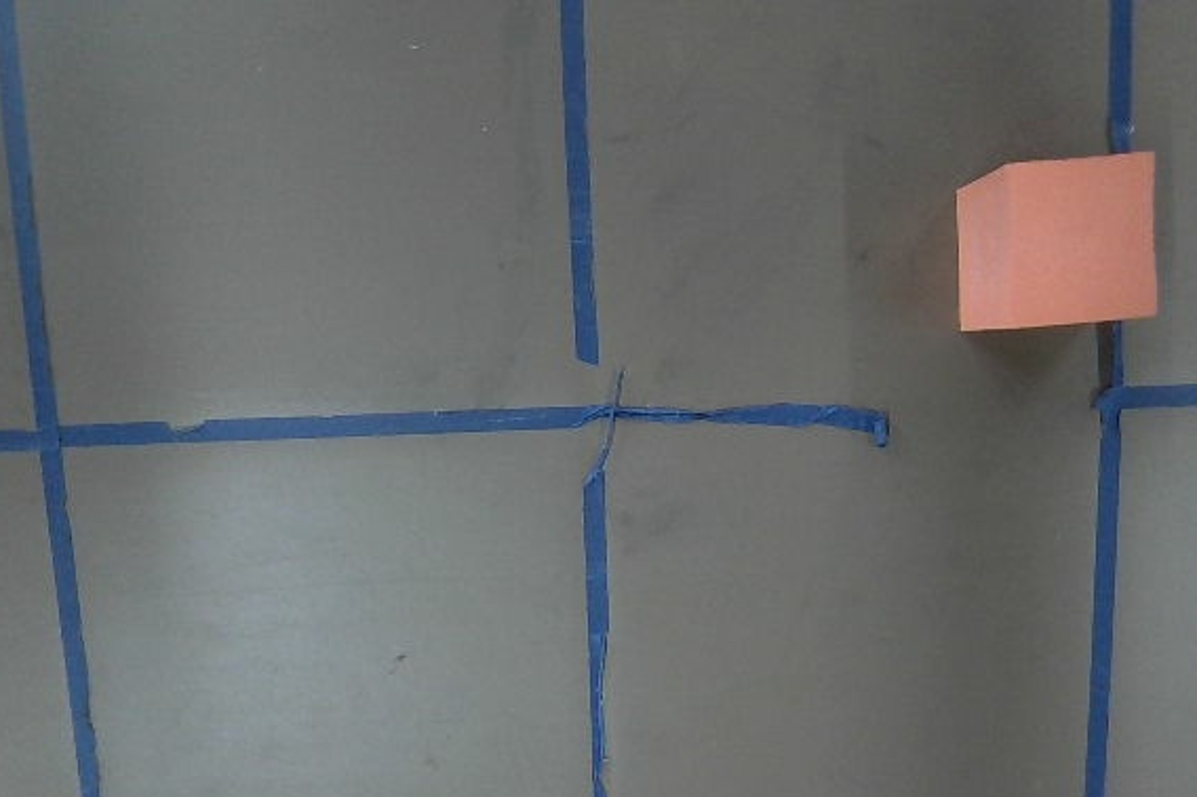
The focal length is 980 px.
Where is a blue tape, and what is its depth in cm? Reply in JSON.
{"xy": [572, 74], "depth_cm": 41.8}
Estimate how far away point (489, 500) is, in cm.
44.7
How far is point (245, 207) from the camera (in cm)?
42.4
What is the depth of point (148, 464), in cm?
44.1
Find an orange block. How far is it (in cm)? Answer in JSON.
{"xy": [1054, 232], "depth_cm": 37.6}
